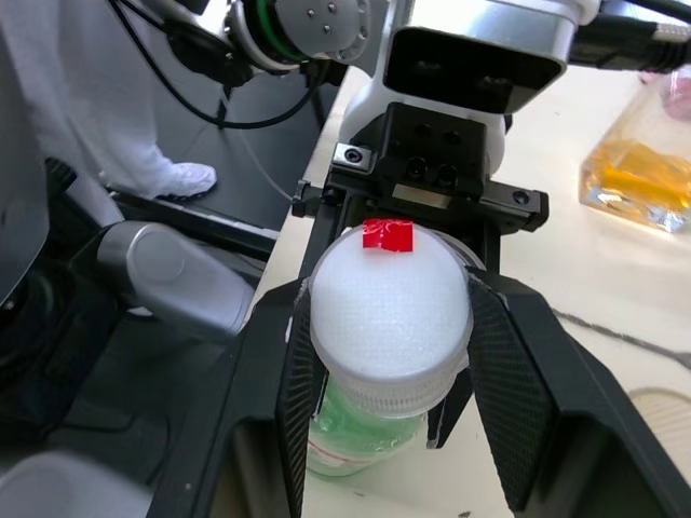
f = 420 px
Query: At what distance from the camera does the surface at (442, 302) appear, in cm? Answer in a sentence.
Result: The surface at (442, 302) appears at a camera distance of 9.1 cm.
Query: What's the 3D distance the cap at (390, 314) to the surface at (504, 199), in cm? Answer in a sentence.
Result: The cap at (390, 314) and the surface at (504, 199) are 6.7 cm apart.
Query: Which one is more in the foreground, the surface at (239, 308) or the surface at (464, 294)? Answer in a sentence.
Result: Between the surface at (239, 308) and the surface at (464, 294), the one more in the foreground is the surface at (464, 294).
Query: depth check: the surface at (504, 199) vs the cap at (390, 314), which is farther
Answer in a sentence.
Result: Seen from the camera, of the surface at (504, 199) and the cap at (390, 314) the further one is the surface at (504, 199).
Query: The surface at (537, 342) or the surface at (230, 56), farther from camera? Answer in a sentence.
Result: Measured from the camera, the farther of the surface at (537, 342) and the surface at (230, 56) is the surface at (230, 56).
